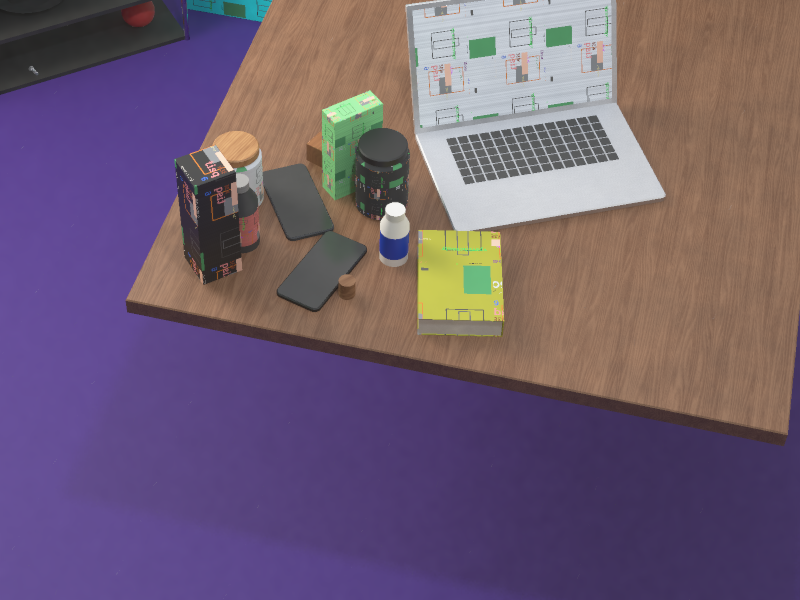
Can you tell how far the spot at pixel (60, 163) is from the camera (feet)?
11.7 ft
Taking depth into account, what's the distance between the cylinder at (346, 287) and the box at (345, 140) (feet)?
0.8 ft
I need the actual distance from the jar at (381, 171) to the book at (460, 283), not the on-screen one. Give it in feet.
0.7 ft
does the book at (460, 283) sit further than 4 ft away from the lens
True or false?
True
